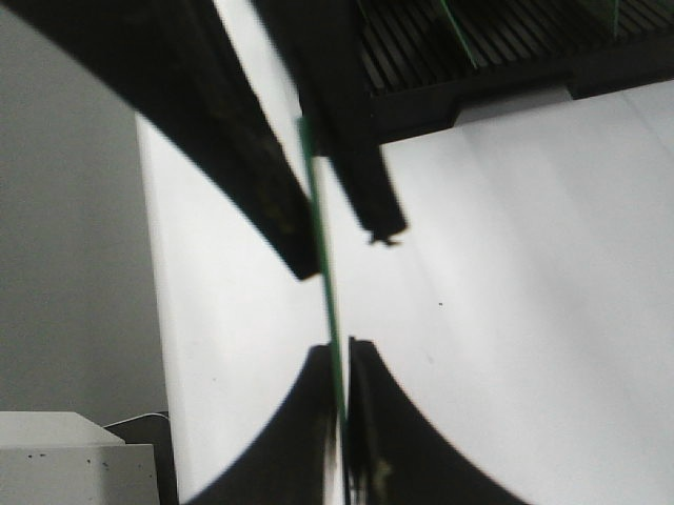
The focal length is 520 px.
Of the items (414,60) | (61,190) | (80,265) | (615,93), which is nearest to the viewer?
(414,60)

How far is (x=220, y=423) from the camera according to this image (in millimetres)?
243

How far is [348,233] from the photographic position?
0.976 ft

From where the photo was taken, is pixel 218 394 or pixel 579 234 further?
pixel 579 234

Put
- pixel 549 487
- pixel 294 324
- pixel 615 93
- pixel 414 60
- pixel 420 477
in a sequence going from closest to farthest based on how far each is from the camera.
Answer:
pixel 420 477
pixel 549 487
pixel 294 324
pixel 414 60
pixel 615 93

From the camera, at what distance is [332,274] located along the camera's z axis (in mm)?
284

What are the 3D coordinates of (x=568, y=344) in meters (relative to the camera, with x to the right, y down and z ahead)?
(0.117, 0.052, 0.260)

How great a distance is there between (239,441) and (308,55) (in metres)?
0.208

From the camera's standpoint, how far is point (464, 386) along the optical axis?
25.0 cm

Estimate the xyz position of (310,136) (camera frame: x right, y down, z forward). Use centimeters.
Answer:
(-0.4, -1.6, 8.0)

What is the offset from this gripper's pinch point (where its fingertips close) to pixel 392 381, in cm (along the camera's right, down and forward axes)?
(0.8, -0.7, -2.3)

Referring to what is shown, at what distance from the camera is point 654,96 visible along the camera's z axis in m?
0.350

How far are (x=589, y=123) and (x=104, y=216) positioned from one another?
3.607 ft

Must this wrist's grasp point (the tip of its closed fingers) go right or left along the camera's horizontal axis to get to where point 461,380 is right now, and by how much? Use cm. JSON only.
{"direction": "right", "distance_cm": 5.9}

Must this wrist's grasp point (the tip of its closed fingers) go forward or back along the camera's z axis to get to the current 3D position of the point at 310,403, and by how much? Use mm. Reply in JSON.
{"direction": "back", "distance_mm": 30}

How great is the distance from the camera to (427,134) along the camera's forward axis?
336 millimetres

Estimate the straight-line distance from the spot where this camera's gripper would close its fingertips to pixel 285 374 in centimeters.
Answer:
14.5

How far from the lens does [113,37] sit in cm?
6.8

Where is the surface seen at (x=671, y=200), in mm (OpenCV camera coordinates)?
(197, -24, 305)

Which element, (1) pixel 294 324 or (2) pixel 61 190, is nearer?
(1) pixel 294 324

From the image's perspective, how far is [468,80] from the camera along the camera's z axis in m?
0.317

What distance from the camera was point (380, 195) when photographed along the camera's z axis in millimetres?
85

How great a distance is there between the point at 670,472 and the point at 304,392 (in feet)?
0.720

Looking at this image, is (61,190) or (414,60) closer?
(414,60)

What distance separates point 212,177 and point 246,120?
14 millimetres

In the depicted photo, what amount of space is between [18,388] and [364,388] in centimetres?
111.0

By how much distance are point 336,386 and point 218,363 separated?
175 mm
